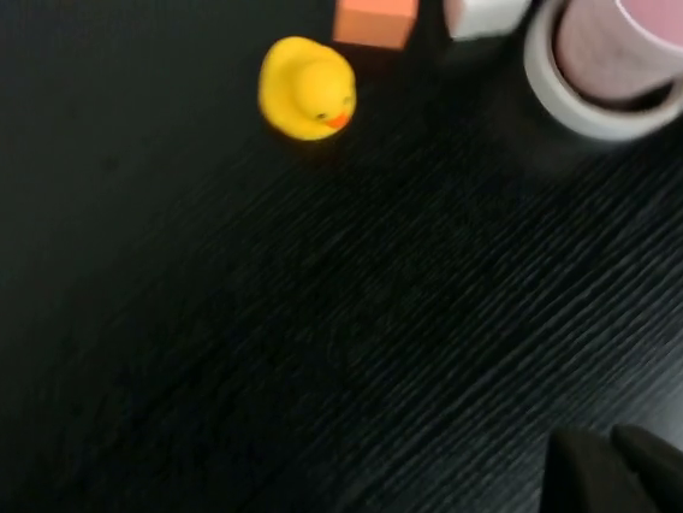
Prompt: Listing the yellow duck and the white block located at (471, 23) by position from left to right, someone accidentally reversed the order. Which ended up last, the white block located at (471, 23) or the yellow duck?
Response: the yellow duck

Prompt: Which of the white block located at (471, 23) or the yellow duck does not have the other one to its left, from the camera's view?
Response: the yellow duck

